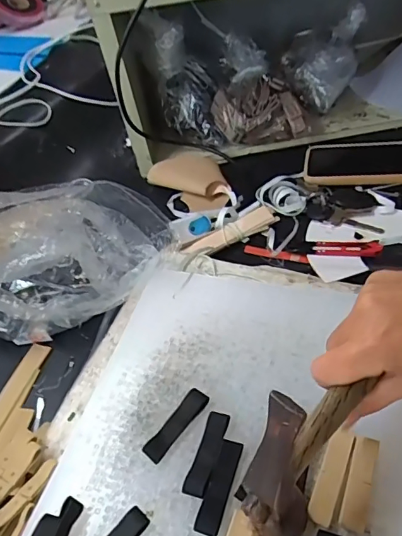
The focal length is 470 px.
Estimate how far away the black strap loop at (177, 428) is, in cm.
35.1
